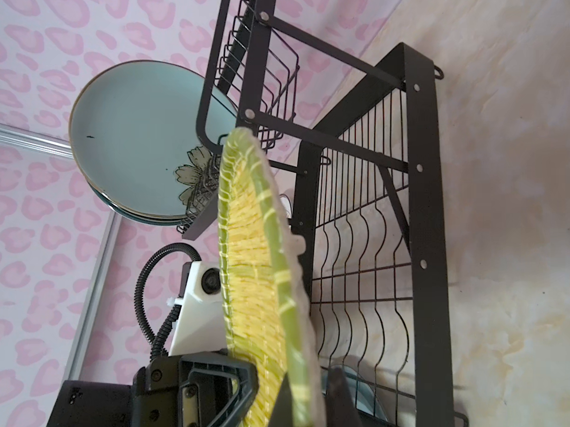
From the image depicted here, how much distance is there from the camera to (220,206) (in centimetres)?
18.5

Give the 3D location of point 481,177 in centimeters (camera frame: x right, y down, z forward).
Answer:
(20.3, -3.5, 30.4)

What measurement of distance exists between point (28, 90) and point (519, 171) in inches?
38.02

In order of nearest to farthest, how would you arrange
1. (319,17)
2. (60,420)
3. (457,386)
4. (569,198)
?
(569,198)
(60,420)
(457,386)
(319,17)

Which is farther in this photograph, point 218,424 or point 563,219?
point 563,219

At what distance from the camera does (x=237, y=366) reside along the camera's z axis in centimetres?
18.9

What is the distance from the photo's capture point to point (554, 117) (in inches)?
9.74

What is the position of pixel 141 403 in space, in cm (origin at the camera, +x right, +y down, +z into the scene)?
(-9.6, 12.1, 22.2)

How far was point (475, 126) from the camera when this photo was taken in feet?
1.05

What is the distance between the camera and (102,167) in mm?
368

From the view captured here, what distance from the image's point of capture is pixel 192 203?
383 mm

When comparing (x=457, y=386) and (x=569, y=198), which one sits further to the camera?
(x=457, y=386)

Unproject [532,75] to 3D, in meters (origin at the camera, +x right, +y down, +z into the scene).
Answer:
(0.232, -0.121, 0.272)

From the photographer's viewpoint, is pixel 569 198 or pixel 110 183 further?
pixel 110 183

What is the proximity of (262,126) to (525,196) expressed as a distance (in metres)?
0.24

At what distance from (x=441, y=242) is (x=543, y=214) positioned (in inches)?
3.43

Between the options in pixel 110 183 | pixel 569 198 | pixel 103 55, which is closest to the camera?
pixel 569 198

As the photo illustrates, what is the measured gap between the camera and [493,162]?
0.29 m

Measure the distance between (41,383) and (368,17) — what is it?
0.97 m

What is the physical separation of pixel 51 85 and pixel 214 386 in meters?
0.80

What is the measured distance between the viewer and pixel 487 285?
28.0 centimetres

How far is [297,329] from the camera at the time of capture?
7.4cm

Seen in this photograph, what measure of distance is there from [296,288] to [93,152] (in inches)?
14.63
